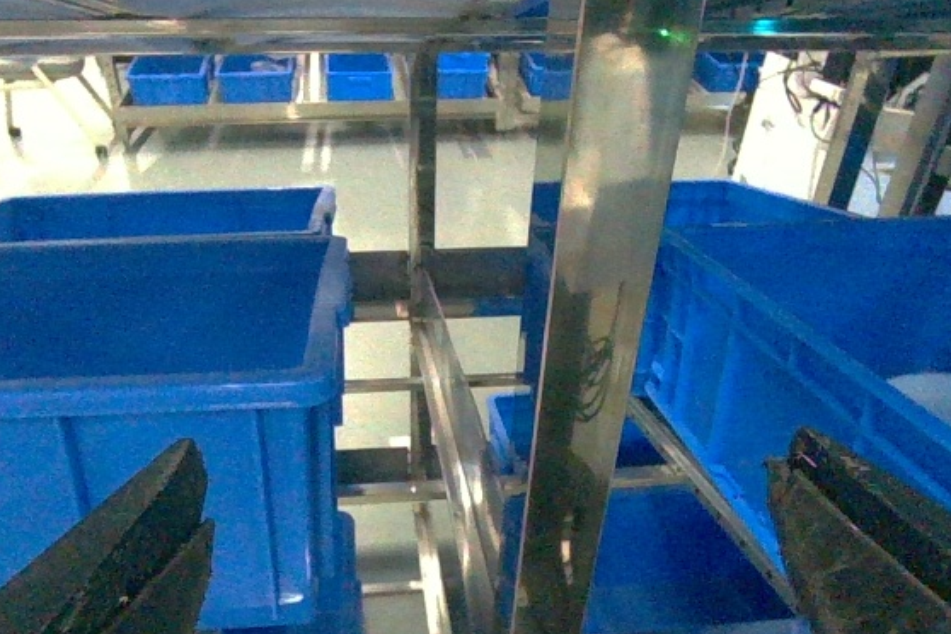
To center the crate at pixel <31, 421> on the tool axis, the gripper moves 21 cm to the left and 16 cm down.
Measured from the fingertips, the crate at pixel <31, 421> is 33 cm away.
